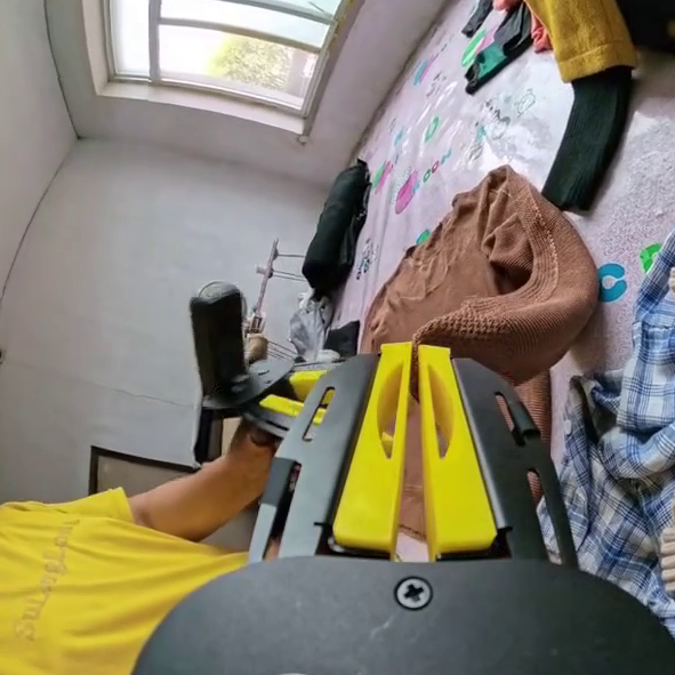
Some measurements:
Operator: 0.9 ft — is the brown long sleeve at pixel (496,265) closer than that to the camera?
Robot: no
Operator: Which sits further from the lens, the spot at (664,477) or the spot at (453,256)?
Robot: the spot at (453,256)
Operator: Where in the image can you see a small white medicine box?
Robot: not visible
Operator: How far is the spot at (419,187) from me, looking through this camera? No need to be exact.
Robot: approx. 3 ft
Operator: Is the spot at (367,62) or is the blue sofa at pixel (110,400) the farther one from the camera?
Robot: can't see any blue sofa
